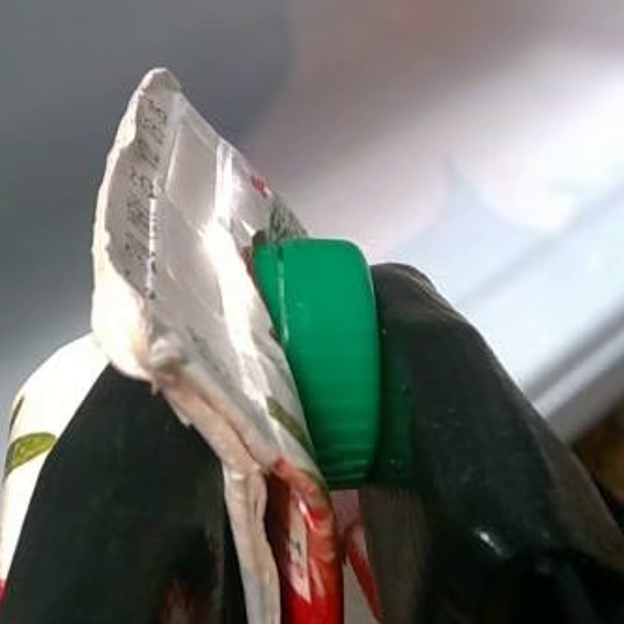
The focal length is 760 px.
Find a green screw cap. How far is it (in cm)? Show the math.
Pixel: (312, 281)
Edge pixels: (300, 240), (373, 456)
Span in pixels = sqrt((373 - 300)^2 + (456 - 240)^2) = 228 px
Physical span ≈ 2.4 cm
Distance = focal length * physical span / span in pixels = 760 * 2.4 / 228 = 8.0 cm
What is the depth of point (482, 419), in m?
0.06
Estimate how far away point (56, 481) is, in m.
0.06
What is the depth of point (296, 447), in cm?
6.6
